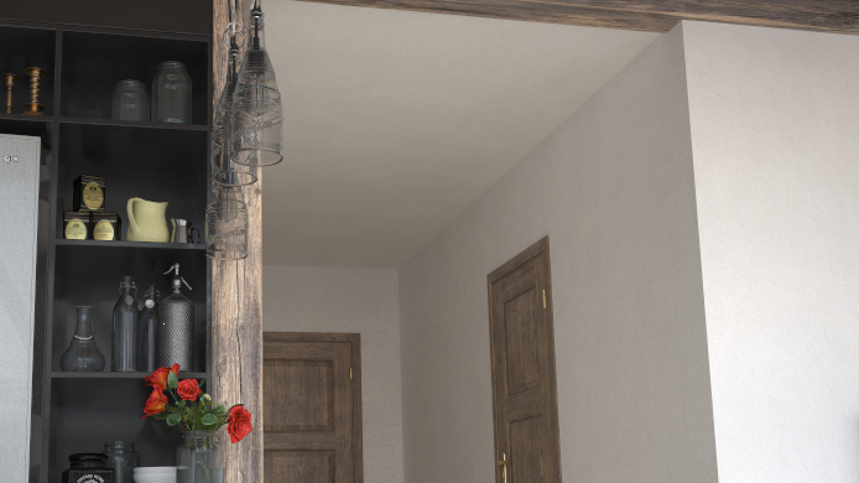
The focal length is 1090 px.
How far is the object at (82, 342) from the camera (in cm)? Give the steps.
Endpoints: (82, 305), (82, 371)
Actual size ≈ 20.0 cm
Apparent size = 371 - 305 = 66 px
Depth = focal length × actual size / apparent size = 1090 × 20.0 / 66 = 330.3 cm
